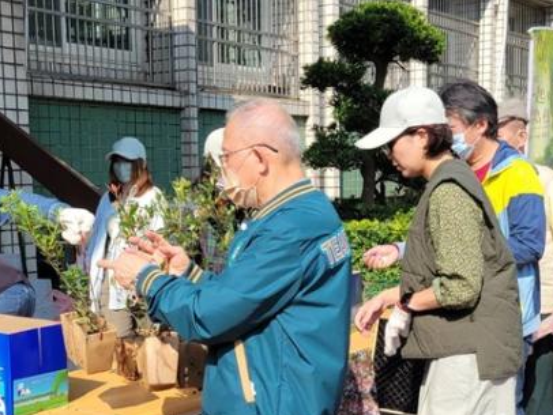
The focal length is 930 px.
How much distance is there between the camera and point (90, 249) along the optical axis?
4707 millimetres

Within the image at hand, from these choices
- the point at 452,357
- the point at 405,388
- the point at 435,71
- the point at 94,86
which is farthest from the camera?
the point at 435,71

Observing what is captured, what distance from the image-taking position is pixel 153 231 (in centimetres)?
303

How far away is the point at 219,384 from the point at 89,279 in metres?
1.17

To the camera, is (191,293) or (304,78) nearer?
(191,293)

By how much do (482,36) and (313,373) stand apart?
47.3 feet

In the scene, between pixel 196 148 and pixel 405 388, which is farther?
pixel 196 148

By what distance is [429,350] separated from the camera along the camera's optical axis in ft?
10.8

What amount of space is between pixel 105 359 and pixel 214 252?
1.99 ft

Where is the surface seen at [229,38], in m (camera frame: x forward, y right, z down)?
(11.12, -0.55, -1.96)

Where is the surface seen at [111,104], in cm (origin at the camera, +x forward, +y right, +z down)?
(893, -157, -97)

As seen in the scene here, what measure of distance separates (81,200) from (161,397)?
322cm

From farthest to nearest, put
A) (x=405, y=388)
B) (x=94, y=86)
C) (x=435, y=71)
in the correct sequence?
(x=435, y=71), (x=94, y=86), (x=405, y=388)

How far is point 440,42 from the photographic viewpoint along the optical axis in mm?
9849

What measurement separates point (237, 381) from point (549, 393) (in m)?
2.51

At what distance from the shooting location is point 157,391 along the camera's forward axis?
134 inches

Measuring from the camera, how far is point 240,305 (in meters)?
2.51

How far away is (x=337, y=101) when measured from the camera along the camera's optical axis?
995 cm

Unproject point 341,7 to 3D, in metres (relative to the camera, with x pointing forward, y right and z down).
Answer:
(12.73, 0.86, -2.65)

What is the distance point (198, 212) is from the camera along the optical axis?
3.63 m

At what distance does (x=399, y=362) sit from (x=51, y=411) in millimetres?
1893

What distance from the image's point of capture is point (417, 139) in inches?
130

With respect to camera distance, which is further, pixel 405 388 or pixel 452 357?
pixel 405 388
